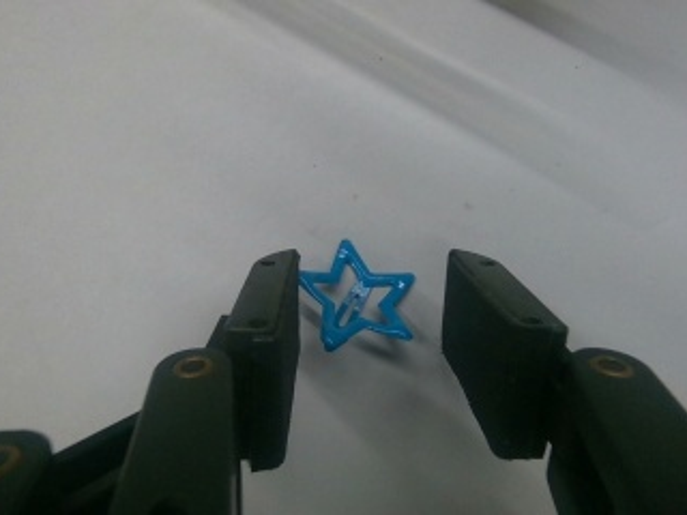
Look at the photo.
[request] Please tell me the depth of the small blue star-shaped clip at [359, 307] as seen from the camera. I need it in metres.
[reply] 0.115 m
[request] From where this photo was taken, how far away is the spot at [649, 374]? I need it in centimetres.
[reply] 6.6 cm
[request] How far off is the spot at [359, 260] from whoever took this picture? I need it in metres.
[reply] 0.119 m
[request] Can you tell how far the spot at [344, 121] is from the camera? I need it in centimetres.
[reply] 13.1 cm
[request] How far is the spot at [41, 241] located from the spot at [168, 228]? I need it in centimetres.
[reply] 3.3 cm
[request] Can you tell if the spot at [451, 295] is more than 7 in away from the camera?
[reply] No
